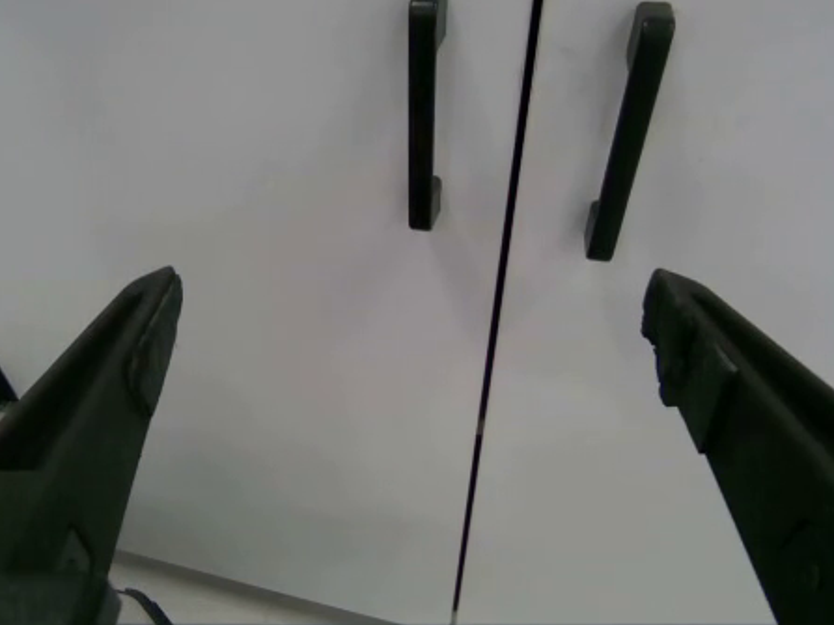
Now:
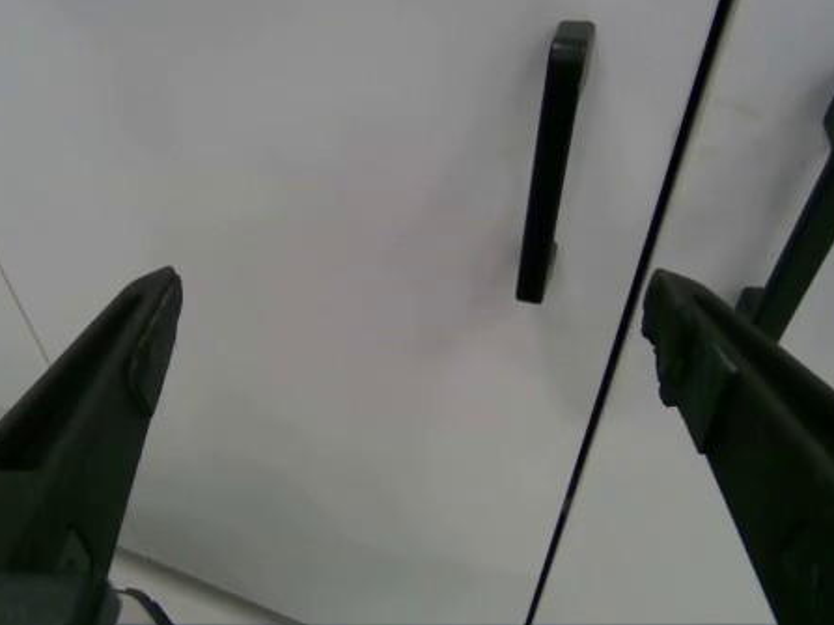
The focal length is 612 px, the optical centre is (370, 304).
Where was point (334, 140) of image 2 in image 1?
[242, 102]
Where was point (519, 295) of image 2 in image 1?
[412, 225]
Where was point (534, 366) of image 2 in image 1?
[435, 293]
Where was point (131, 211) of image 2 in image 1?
[60, 186]
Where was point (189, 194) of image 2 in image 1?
[114, 164]
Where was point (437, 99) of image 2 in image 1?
[325, 59]
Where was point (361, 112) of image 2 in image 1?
[262, 75]
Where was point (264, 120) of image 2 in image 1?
[177, 88]
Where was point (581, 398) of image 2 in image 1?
[477, 318]
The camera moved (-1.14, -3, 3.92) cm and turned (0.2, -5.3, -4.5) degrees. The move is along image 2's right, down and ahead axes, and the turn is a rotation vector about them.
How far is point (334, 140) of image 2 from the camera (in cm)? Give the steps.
Same point in image 1: (242, 102)
Lens distortion: small
Corrected for the turn = (242, 102) rotated by (-0.2, 5.3, 4.5) degrees = (316, 100)
Disparity in y = 100 - 140 = -40 px
Pixels from centre = 100 - 304 = -204 px
Depth = (focal length × move down - pixels from centre × move ahead) / disparity = (612 × (-3) - (-204) × 3.92) / (-40) = (-1836 - (-799.68)) / (-40) = -1036.32 / (-40) = 25.9 cm
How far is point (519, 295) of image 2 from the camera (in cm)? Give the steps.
Same point in image 1: (412, 225)
Lens distortion: small
Corrected for the turn = (412, 225) rotated by (-0.2, 5.3, 4.5) degrees = (475, 232)
Disparity in y = 232 - 295 = -63 px
Pixels from centre = 232 - 304 = -72 px
Depth = (focal length × move down - pixels from centre × move ahead) / disparity = (612 × (-3) - (-72) × 3.92) / (-63) = (-1836 - (-282.24)) / (-63) = -1553.76 / (-63) = 24.7 cm
